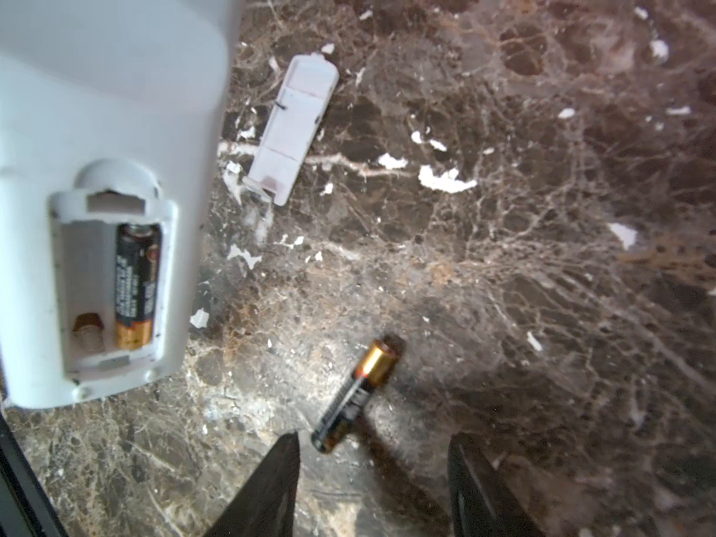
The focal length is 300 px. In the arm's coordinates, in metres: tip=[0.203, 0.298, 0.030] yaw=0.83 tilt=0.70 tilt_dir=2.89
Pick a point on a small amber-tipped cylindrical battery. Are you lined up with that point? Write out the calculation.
Small amber-tipped cylindrical battery: pixel (376, 364)
Where the gripper would land if lowered straight down: (386, 431)
Offset right in the picture ≈ -0.001 m
Offset up in the picture ≈ 0.023 m
Picture right, in the arm's axes = (cos(yaw), sin(yaw)) = (cos(0.83), sin(0.83)) = (0.675, 0.738)
Picture up, in the arm's axes = (-sin(yaw), cos(yaw)) = (-0.738, 0.675)
Move = offset right × picture right + offset up × picture up = -0.001 × (0.675, 0.738) + 0.023 × (-0.738, 0.675) = (-0.018, 0.015) m
Target = tip + move = (0.203, 0.298) + (-0.018, 0.015) = (0.185, 0.313) m
Distance to move = √((-0.018)² + 0.015²) = 0.023 m
Lined up (within 0.02 m)? 0.023 ≥ 0.02, so no
